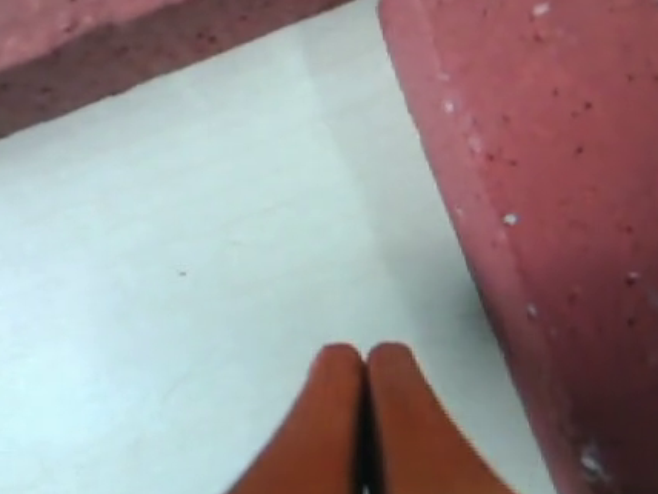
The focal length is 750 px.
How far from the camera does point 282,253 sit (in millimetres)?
158

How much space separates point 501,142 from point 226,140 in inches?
2.65

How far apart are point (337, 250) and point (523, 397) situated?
0.156 feet

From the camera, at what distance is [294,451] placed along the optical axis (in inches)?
3.39

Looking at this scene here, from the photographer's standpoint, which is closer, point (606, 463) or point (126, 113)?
point (606, 463)

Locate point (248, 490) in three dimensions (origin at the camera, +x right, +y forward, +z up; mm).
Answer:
(-8, 79, -25)

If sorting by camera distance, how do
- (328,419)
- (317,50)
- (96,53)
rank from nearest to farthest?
1. (328,419)
2. (96,53)
3. (317,50)

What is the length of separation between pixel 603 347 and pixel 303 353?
6.9 centimetres

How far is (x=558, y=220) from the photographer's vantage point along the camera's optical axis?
0.352ft

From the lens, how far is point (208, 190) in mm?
157

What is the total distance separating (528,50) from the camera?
10.5 cm

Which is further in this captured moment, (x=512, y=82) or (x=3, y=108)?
(x=3, y=108)

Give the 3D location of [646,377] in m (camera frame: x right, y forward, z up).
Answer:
(0.046, 0.110, -0.019)

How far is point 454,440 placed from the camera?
0.087 meters

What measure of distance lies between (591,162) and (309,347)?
2.99 inches

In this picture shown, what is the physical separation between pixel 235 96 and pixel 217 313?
45 mm

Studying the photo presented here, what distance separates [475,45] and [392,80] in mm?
50

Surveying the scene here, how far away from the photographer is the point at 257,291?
15.9 cm

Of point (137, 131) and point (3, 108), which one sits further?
point (137, 131)

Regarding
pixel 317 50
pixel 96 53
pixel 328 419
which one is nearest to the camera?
pixel 328 419

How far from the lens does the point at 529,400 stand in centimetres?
14.3

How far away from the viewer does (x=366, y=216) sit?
0.157 metres

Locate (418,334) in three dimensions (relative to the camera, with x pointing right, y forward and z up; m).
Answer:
(0.019, 0.161, -0.018)
